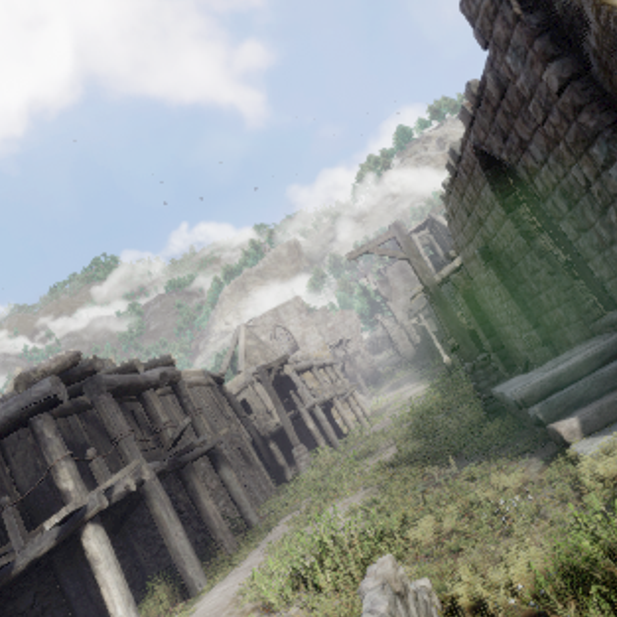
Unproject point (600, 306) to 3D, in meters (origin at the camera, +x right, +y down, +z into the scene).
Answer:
(5.74, -0.16, 12.86)

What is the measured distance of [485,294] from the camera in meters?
19.6

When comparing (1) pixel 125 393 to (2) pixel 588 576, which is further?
(1) pixel 125 393

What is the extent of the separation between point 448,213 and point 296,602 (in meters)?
12.4

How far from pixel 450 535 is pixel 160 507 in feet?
24.2

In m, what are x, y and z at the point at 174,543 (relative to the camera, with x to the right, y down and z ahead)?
(-2.71, 4.52, 13.81)

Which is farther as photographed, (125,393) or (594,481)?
(125,393)

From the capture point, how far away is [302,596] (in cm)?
869

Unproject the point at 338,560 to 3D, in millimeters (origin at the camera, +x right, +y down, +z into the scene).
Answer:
(329, 2802, 8069)

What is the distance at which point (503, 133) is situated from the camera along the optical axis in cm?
1106

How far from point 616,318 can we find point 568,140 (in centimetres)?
439

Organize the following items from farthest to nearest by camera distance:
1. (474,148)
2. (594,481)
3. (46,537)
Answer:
1. (474,148)
2. (46,537)
3. (594,481)

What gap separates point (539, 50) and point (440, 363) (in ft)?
182

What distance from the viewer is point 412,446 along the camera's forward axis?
1581 cm

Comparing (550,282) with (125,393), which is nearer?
(550,282)

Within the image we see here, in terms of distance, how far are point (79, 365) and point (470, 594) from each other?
430 inches

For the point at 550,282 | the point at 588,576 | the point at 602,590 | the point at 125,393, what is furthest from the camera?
the point at 125,393

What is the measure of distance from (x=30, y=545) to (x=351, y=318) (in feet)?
228

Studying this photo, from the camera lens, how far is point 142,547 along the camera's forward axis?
56.0ft

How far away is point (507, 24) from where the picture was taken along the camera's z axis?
799 cm

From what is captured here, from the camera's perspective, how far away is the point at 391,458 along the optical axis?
16005mm

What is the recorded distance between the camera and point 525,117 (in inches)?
390

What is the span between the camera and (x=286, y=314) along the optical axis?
5647 cm
